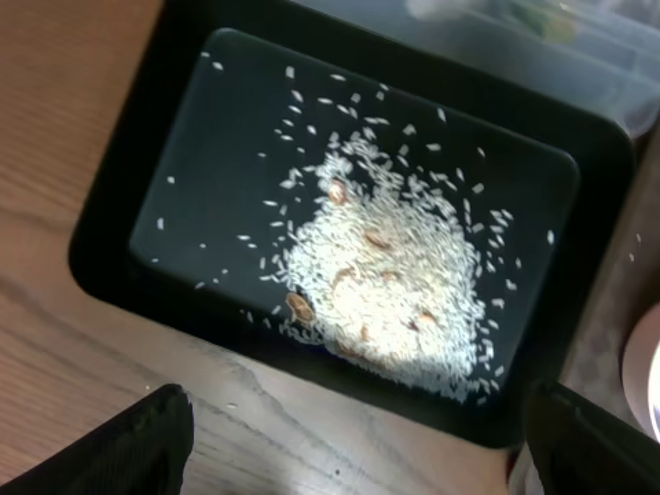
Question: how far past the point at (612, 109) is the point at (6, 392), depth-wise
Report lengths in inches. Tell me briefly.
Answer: By about 2.3 inches.

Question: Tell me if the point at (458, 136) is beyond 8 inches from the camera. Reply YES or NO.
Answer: YES.

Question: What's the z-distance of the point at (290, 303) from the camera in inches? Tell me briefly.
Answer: I'd estimate 10.9 inches.

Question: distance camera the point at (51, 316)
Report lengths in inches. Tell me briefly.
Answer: Around 11.5 inches.

